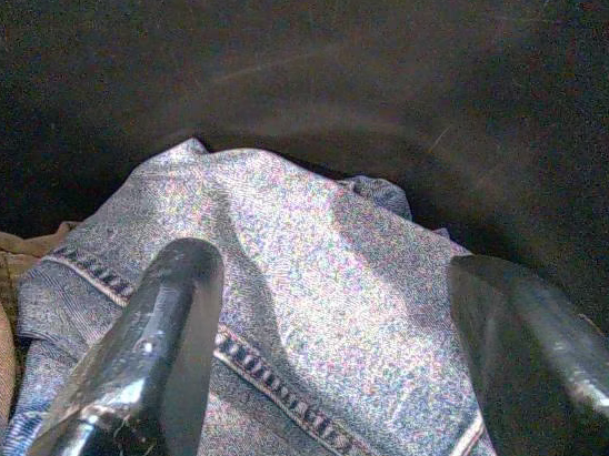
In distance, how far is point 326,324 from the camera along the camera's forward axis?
0.198 metres

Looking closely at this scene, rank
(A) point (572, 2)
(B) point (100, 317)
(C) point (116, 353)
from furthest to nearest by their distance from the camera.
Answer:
(B) point (100, 317), (A) point (572, 2), (C) point (116, 353)

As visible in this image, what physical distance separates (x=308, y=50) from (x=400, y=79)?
3.7 cm

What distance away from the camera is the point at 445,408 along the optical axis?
171mm

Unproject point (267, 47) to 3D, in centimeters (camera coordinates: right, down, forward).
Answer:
(-1.5, -7.1, 17.7)

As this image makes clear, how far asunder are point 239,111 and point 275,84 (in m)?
0.027

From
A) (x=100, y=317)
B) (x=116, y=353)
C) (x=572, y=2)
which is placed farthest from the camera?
(x=100, y=317)

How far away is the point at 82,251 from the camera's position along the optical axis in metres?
0.206

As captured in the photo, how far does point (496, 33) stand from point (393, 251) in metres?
0.088

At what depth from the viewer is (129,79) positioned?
19.6 cm

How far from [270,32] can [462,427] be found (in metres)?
0.163

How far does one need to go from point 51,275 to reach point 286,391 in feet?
0.367

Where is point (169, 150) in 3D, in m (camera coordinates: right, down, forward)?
(-0.071, -0.041, 0.235)

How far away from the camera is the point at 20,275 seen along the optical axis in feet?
0.652

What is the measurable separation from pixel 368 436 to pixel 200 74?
0.550 ft

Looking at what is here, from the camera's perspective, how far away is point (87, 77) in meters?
0.190

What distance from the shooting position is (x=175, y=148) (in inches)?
9.22

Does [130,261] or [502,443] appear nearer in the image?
[502,443]

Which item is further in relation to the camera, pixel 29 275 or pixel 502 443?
pixel 29 275

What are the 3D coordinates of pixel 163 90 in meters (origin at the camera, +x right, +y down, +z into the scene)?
(-0.064, -0.063, 0.204)

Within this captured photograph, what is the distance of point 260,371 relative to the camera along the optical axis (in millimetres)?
188

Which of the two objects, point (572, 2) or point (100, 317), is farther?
point (100, 317)

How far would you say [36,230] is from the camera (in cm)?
23.7
